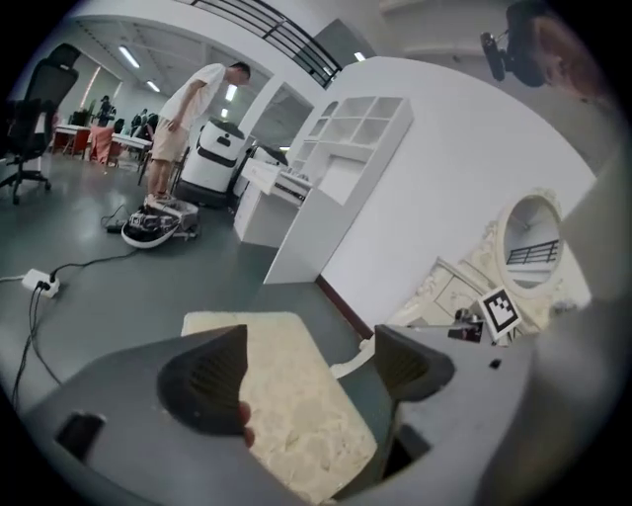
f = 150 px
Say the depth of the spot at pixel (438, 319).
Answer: about 0.41 m
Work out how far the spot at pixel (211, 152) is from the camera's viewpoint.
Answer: about 1.32 m
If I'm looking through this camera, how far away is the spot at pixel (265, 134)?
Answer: about 3.93 m
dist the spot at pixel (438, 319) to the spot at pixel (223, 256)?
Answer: about 1.32 m
